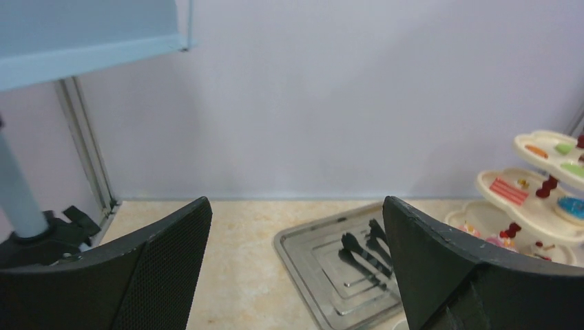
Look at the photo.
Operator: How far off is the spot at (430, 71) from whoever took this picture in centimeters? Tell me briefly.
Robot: 66.7 cm, roughly.
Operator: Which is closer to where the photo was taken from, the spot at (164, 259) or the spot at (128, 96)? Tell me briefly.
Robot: Should be the spot at (164, 259).
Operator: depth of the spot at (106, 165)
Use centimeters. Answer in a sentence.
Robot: It's about 69.1 cm away.
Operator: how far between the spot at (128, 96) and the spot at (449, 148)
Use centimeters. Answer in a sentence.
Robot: The distance is about 78.0 cm.
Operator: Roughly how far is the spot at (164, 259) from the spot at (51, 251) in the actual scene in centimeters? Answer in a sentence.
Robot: I'd say 20.3 cm.
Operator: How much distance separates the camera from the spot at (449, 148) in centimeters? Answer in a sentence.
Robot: It's about 78.3 cm away.
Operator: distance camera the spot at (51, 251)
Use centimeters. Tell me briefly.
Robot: Estimated at 22.9 cm.
